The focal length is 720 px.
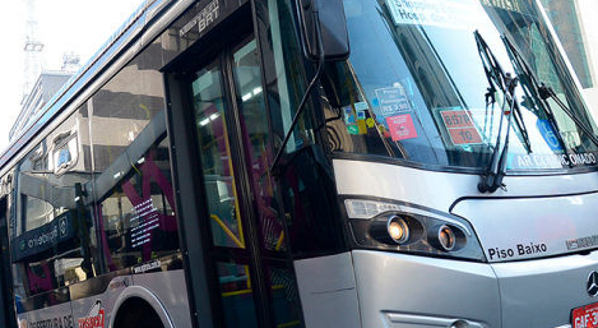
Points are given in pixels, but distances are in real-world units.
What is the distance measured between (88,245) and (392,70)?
3702 mm

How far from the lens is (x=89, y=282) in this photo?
6433 millimetres

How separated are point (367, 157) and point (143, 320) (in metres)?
2.89

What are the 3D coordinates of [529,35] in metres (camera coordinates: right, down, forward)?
(1.56, -0.87, 4.87)

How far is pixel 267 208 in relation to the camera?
175 inches

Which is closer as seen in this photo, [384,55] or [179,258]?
[384,55]

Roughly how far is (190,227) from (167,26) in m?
1.49

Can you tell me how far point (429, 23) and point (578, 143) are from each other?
1.24 metres

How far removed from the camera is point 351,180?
3671mm

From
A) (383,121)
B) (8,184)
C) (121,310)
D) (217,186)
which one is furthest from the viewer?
(8,184)

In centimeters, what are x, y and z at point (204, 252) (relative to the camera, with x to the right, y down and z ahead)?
(-66, 62, 500)

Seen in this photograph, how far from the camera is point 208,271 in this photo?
498 centimetres

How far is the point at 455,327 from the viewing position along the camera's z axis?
365cm

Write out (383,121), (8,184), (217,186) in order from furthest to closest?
(8,184)
(217,186)
(383,121)

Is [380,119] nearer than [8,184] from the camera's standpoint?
Yes

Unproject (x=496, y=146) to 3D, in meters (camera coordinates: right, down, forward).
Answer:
(1.11, -0.10, 4.03)

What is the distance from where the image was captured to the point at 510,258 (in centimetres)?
381

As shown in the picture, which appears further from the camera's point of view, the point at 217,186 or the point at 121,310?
the point at 121,310

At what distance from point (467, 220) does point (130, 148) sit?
2993 millimetres

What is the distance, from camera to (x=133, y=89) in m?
5.70

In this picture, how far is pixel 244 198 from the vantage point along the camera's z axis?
183 inches

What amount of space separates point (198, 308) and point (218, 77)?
5.20 ft

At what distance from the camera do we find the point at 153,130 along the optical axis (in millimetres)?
5349
